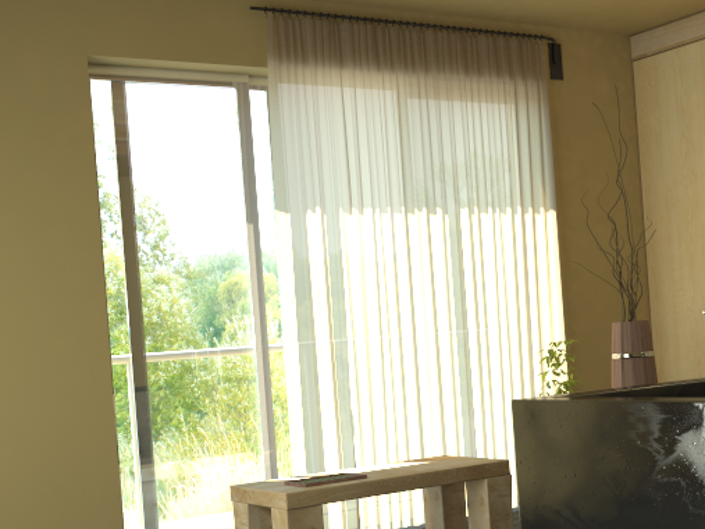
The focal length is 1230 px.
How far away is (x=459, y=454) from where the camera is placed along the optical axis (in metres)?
6.36

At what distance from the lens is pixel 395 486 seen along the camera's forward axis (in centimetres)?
509

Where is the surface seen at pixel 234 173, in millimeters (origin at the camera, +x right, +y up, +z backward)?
(-568, 437, -6099)

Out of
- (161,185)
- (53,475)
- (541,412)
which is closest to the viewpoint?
(541,412)

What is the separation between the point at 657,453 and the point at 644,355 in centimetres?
274

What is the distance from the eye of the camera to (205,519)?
5852 mm

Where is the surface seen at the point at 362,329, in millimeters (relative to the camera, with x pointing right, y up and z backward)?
(50, -323, -6151)

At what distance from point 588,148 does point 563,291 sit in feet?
2.80

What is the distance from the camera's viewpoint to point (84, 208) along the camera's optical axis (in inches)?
218

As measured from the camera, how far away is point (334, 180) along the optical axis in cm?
613

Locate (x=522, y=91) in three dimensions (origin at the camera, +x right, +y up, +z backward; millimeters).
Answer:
(933, 948, -6789)

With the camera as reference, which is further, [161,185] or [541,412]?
[161,185]

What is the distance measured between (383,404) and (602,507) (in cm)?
264

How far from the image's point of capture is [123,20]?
224 inches

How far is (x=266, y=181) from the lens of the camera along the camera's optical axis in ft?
20.4

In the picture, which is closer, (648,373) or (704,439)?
(704,439)

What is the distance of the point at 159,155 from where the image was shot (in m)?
5.91

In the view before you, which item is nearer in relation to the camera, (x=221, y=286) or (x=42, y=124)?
(x=42, y=124)

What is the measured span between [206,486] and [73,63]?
6.61 feet

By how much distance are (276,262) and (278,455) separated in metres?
0.96

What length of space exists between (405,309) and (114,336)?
1459 mm

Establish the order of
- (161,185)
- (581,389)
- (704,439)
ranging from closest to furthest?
1. (704,439)
2. (161,185)
3. (581,389)

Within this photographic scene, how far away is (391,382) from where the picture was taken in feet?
20.4
